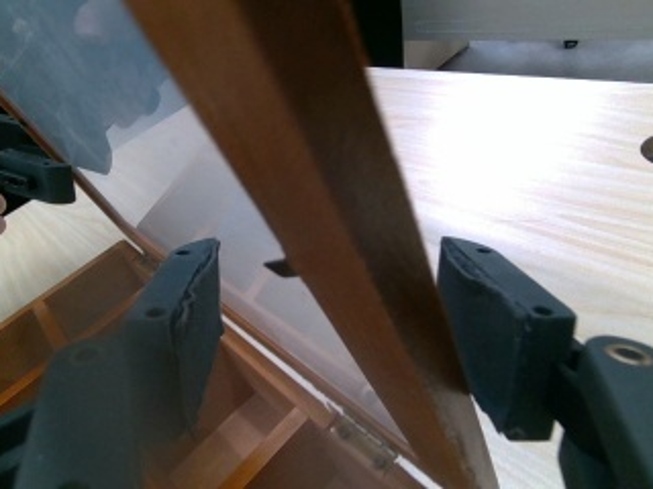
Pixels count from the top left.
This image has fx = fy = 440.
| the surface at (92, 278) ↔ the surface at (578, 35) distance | 153 cm. |
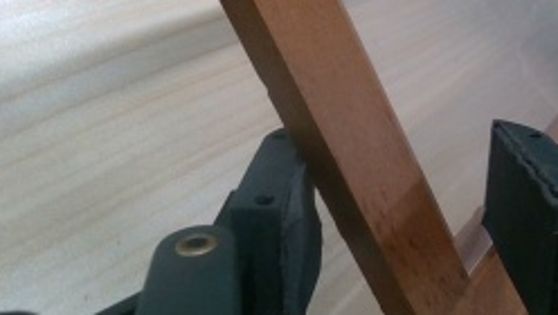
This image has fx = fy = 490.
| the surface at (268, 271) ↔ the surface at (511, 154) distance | 5 cm. |
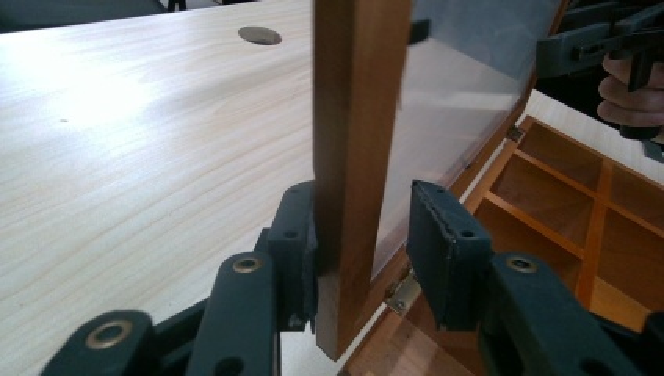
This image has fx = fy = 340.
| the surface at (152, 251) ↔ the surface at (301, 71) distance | 24 cm. |
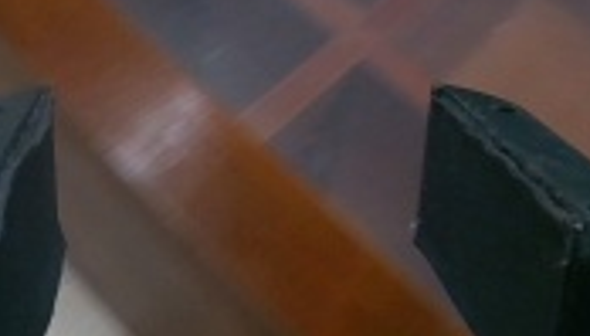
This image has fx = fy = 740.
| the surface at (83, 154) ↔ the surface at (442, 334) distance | 7 cm. |
